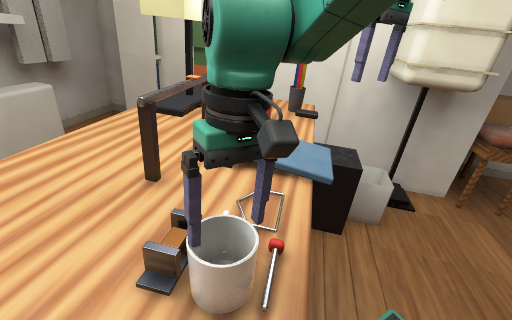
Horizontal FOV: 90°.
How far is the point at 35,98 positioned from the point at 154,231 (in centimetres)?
211.6

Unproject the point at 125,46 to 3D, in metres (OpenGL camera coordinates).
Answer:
(-1.019, 0.886, -2.008)

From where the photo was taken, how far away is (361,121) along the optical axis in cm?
197.6

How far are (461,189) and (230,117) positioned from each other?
273.7cm

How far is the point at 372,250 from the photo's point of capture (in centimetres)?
148.4

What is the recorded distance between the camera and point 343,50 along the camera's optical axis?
179.6 centimetres

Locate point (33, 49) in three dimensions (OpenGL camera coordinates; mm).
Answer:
(-1710, 849, -1976)

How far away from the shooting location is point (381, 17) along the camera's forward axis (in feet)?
1.519

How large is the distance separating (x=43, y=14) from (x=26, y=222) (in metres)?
2.339

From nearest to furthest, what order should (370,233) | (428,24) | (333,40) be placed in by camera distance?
(333,40), (428,24), (370,233)

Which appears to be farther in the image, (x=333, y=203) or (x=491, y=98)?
(x=491, y=98)

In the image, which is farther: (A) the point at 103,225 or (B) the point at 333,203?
(B) the point at 333,203

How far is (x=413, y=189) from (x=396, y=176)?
185mm

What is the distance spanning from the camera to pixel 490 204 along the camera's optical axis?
2.078 metres

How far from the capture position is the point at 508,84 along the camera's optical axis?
2217mm

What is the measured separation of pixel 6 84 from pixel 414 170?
3.277 meters

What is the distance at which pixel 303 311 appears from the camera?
13.51 inches

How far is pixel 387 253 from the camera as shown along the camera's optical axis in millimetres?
1476

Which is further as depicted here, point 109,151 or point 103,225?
point 109,151

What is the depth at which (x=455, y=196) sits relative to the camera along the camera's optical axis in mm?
2134

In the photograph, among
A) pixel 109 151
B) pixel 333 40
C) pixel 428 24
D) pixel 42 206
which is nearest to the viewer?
pixel 333 40

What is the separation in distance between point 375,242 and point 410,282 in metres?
0.277

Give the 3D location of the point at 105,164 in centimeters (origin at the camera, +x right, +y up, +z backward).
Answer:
(-36.2, -1.1, -61.9)
